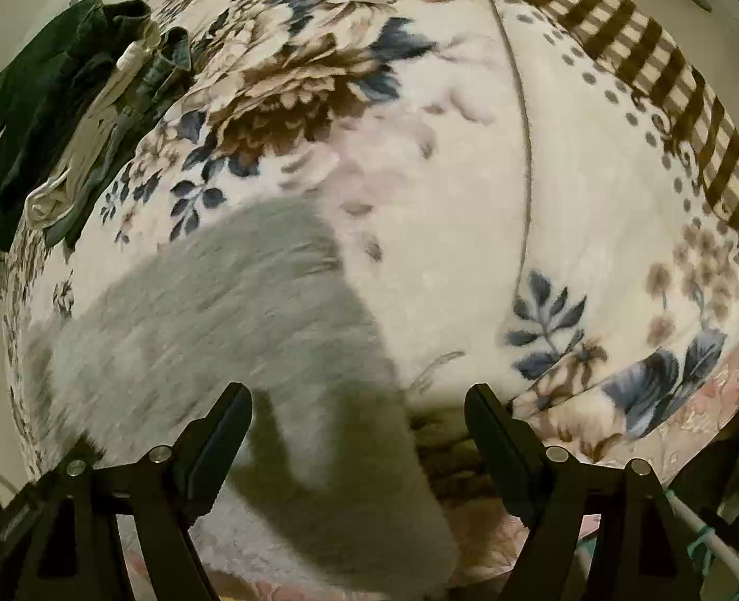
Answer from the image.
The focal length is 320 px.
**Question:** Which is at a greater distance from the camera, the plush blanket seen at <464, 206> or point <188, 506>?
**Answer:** The plush blanket seen at <464, 206>.

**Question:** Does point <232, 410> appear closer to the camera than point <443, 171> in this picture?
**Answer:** Yes.

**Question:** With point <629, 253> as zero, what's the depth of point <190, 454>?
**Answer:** -0.032 m.

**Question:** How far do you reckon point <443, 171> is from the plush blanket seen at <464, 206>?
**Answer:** 0.020 m.

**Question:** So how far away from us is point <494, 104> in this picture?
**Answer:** 0.126 m.

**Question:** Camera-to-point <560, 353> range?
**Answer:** 0.114 m.

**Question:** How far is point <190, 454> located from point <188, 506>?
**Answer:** 0.016 m.

